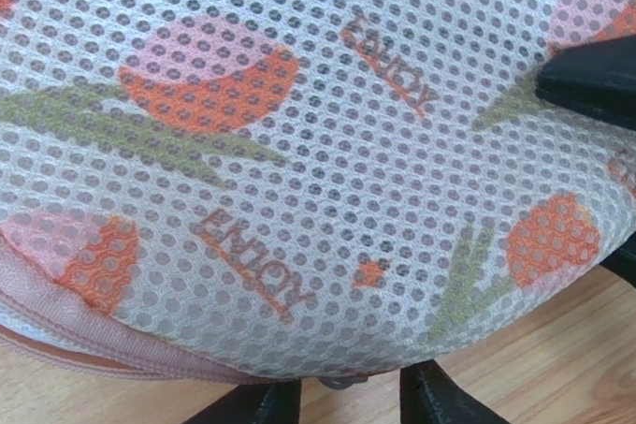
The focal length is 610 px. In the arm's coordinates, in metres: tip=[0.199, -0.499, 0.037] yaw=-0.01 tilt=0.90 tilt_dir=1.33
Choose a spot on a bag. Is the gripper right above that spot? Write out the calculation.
Bag: at (280, 147)
Going straight down, the gripper lands at: (349, 355)
Error right in the picture ≈ -0.022 m
Error up in the picture ≈ 0.043 m
Picture right, in the arm's axes = (cos(yaw), sin(yaw)) = (cos(-0.01), sin(-0.01)) = (1.000, -0.010)
Picture up, in the arm's axes = (-sin(yaw), cos(yaw)) = (0.010, 1.000)
Move = error right * picture right + error up * picture up = -0.022 * (1.000, -0.010) + 0.043 * (0.010, 1.000) = (-0.022, 0.043) m
New position = tip + move = (0.199, -0.499) + (-0.022, 0.043) = (0.177, -0.456) m
Length of the move = sqrt((-0.022)^2 + 0.043^2) = 0.048 m
Lined up (within 0.02 m)? 0.048 >= 0.02, so no
